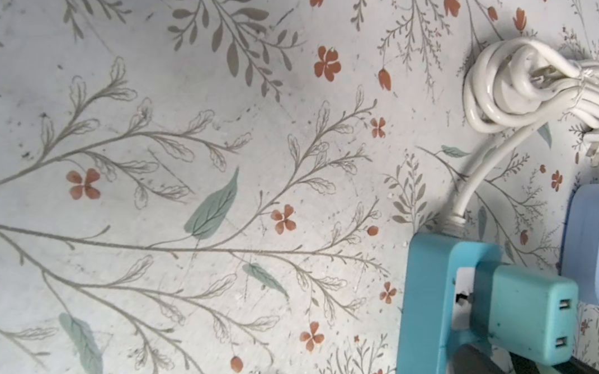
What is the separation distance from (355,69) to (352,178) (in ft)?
0.184

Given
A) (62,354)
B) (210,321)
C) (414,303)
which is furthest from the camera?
(414,303)

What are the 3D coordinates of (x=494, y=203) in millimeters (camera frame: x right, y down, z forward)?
(144, 12, 270)

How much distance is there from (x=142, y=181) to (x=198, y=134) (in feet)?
0.099

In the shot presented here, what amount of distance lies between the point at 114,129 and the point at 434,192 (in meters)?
0.185

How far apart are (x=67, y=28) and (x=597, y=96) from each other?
1.119 ft

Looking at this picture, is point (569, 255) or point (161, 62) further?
point (569, 255)

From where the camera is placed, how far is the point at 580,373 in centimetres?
18.9

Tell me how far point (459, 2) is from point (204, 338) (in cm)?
24.3

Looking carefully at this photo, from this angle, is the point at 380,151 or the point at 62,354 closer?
the point at 62,354

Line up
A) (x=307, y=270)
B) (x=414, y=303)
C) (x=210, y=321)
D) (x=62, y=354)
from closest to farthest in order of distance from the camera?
(x=62, y=354)
(x=210, y=321)
(x=307, y=270)
(x=414, y=303)

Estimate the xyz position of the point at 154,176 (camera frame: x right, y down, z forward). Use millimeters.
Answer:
(-61, -4, 162)

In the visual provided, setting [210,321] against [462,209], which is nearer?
[210,321]

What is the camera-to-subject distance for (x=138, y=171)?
0.523 feet

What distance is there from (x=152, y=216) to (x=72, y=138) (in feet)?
0.133

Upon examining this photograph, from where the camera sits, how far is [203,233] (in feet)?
0.566

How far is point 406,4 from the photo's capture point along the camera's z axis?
0.733 feet

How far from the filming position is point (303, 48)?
19.3 centimetres

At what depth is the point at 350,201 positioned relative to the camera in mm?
210

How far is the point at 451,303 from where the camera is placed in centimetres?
20.9

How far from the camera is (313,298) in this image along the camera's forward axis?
0.202 meters

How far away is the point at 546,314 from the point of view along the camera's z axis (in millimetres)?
178

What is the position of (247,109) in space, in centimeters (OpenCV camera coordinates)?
(-2.4, -3.4, 18.0)
